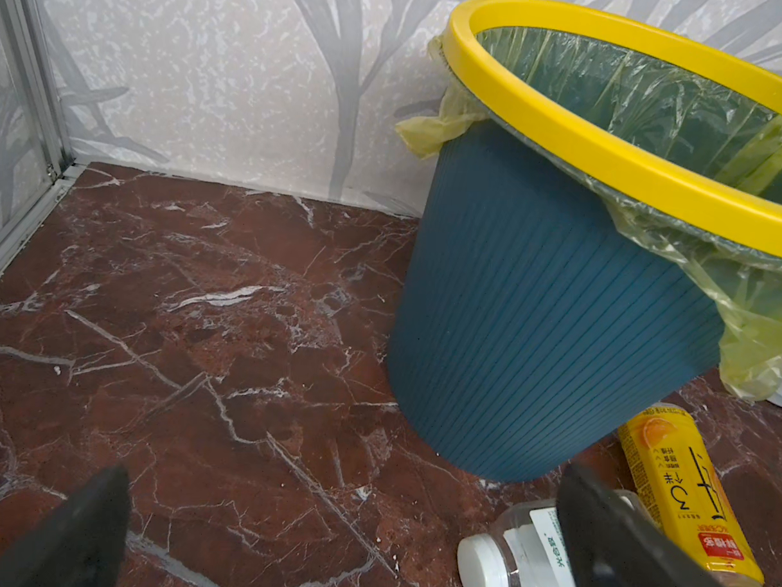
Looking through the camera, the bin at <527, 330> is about 256 millimetres away.
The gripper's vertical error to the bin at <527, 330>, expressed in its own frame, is 69 millimetres down.
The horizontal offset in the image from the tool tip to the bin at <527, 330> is 113 millimetres to the right.
